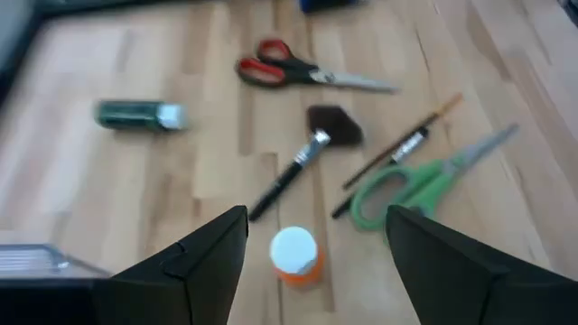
### Going straight to the green bottle at pixel <140, 115> from the thin brush at pixel <403, 138>, does the wrist move toward the image's right or left side?
Left.

### Would you need to add to the thin brush at pixel <403, 138>'s x-coordinate to reach the centre's x?
No.

### In a left-right flipped copy of this picture, which side would the green bottle at pixel <140, 115> be on relative to the fan-headed brush at pixel <315, 143>, left or right?
Right.

